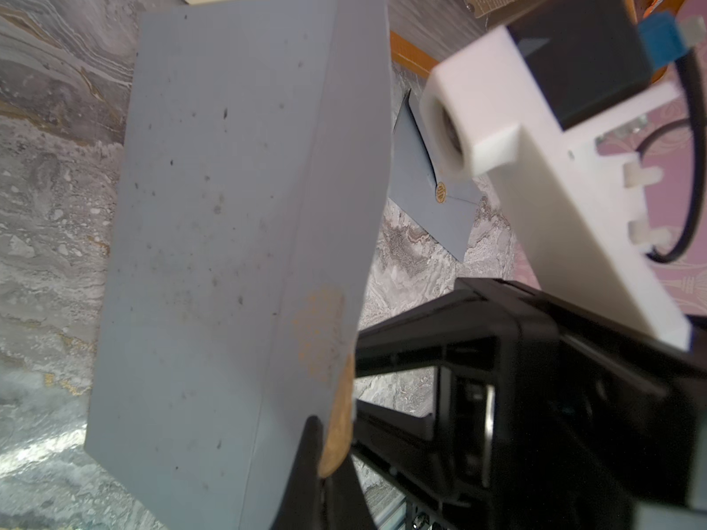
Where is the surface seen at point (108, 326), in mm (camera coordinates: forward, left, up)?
(150, 135, -32)

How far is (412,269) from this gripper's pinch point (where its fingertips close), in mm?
293

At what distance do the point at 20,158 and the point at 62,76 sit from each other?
0.04 metres

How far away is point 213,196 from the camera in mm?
110

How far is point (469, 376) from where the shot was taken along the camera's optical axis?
89mm

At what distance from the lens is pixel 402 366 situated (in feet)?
0.31

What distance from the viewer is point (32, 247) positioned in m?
0.13

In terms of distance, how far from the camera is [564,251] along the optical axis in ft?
0.31

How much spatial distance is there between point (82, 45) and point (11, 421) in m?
0.18

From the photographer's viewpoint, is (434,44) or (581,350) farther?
(434,44)

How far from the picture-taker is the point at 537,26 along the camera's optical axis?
0.08 metres

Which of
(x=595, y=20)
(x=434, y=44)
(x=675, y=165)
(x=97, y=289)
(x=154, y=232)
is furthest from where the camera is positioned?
(x=675, y=165)

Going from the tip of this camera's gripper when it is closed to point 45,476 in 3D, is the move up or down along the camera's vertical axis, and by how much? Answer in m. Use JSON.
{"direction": "down", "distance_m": 0.057}

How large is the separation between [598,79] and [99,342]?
231 millimetres

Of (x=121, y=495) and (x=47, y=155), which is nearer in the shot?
(x=47, y=155)

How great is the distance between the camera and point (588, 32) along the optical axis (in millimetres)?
78

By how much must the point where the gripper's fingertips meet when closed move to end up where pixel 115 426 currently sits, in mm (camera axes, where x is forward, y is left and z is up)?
(50, 115, -31)

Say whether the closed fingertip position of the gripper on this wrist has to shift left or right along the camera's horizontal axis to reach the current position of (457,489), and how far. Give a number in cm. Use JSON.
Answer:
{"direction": "right", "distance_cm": 4.0}

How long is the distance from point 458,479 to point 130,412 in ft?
0.50

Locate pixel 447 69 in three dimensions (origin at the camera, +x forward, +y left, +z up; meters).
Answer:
(0.084, -0.025, 0.050)

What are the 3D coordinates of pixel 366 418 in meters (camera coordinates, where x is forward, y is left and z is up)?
(0.113, -0.004, -0.054)

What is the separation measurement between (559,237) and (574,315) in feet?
0.07

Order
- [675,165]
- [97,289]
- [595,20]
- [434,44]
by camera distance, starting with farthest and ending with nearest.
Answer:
1. [675,165]
2. [434,44]
3. [97,289]
4. [595,20]

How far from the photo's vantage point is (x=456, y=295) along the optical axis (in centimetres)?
11.8

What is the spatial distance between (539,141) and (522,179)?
1.4 centimetres

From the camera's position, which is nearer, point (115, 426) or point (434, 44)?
point (115, 426)

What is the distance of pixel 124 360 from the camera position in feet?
0.47
